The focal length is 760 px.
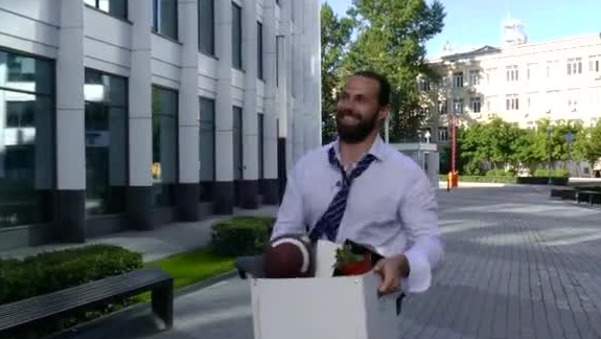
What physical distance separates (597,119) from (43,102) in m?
72.6

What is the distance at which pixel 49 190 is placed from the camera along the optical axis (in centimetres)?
1692

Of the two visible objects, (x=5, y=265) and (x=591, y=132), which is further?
(x=591, y=132)

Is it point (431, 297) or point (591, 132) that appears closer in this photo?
point (431, 297)

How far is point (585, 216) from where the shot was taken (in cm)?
2703

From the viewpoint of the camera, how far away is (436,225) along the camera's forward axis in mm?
2610

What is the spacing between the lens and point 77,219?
1670 cm

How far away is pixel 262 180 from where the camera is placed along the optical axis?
109 feet

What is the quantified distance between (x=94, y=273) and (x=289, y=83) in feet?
99.1

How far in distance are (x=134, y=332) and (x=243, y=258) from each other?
5.32 m

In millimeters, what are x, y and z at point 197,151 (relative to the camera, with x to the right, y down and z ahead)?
(-3201, -566, 23546)

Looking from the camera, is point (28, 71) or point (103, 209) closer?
point (28, 71)

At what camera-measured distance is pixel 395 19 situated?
7575 cm

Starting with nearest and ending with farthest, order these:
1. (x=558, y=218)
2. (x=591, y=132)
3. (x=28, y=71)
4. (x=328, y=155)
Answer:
1. (x=328, y=155)
2. (x=28, y=71)
3. (x=558, y=218)
4. (x=591, y=132)

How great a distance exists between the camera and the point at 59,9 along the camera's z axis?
54.7 feet

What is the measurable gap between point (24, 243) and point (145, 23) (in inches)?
286

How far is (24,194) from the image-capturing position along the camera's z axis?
16.2 meters

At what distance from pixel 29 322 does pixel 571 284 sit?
826 cm

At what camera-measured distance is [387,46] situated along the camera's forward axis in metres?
76.5

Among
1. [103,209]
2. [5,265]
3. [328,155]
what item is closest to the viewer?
[328,155]

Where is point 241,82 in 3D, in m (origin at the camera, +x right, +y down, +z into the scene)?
(-2.31, -3.45, 30.11)

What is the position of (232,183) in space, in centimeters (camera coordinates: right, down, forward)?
(-241, 50, 2695)

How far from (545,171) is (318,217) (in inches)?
2907
